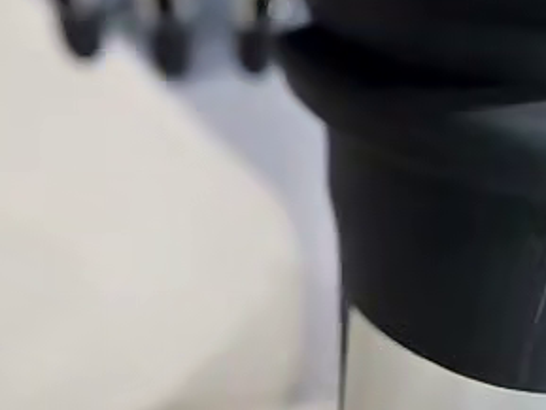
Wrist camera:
Which is closer to where the photo was taken from, the spot at (74, 42) or the spot at (390, 239)?
=> The spot at (390, 239).
Between the spot at (401, 0) and the spot at (469, 337), how far is it?
=> About 4.7 cm.
Using depth, how far is the spot at (443, 210) from the spot at (74, 42)?
=> About 14.4 cm.
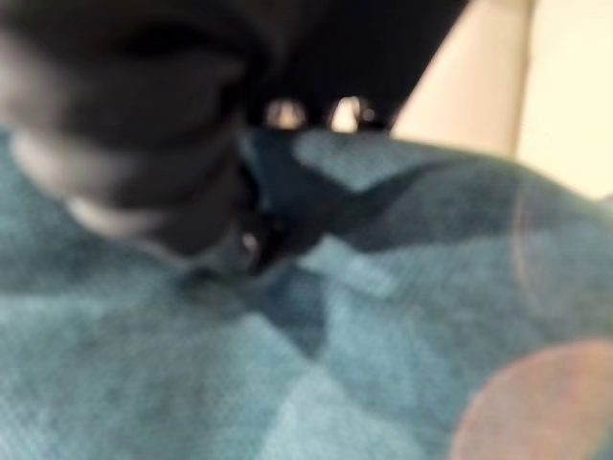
Between the spot at (213, 352) and the spot at (277, 151), how far is it?
=> About 6.1 cm.
Using depth, how far is the spot at (389, 124) from the spot at (33, 219)?
=> About 10.5 cm.
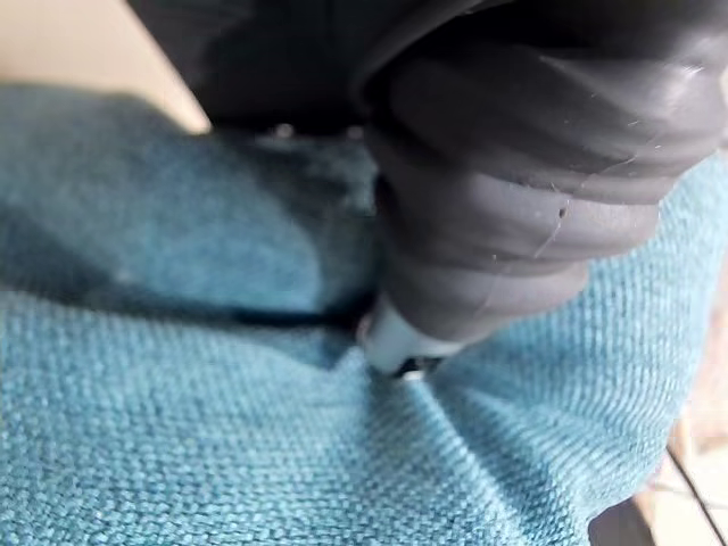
Between the spot at (458, 105) and the spot at (121, 516), how far is it?
=> About 9.2 cm.
Using depth, how far is the spot at (646, 316) from the spot at (71, 527)?
=> About 11.9 cm.
